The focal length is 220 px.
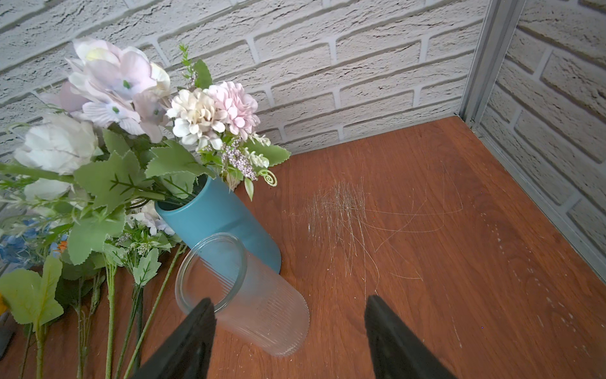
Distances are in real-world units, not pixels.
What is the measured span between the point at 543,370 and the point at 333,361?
220 millimetres

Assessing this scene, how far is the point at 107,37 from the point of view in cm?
36.9

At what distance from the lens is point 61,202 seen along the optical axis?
18.2 cm

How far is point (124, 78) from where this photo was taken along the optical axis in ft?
0.50

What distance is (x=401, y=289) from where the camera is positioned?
1.063ft

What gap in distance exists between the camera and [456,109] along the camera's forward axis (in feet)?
1.73

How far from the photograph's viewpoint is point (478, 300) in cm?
29.9

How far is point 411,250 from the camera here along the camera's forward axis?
35.4 cm

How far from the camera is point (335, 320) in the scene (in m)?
0.32

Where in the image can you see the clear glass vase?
(254, 307)

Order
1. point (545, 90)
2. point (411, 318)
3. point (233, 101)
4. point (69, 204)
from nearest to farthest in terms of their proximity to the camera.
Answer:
point (233, 101)
point (69, 204)
point (411, 318)
point (545, 90)

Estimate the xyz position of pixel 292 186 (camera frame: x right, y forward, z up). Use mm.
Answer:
(-26, 493, 8)

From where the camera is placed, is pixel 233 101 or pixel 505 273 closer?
pixel 233 101

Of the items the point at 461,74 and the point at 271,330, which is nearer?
the point at 271,330

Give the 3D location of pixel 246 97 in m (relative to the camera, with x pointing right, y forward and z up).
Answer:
(-0.047, 0.175, 0.071)

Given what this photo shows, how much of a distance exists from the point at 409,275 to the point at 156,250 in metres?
0.44

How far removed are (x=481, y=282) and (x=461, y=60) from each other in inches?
15.45

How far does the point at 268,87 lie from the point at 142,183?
1.131 feet
